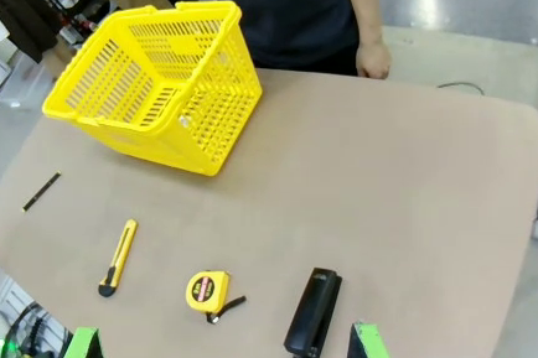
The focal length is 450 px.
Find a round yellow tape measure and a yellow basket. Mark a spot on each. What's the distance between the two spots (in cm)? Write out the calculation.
Round yellow tape measure: at (205, 295), depth ≈ 63.4 cm
Yellow basket: at (119, 84), depth ≈ 89.5 cm
Difference in the image plane ≈ 41.6 cm
Depth difference = 89.5 - 63.4 = 26.1 cm
Distance = sqrt(difference in the image plane^2 + depth difference^2) = sqrt(41.6^2 + 26.1^2) = 49.1 cm
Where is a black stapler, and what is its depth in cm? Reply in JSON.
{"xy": [304, 341], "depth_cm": 49.8}
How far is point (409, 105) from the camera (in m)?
0.64
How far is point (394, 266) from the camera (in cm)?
53.7
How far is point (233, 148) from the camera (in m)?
0.77
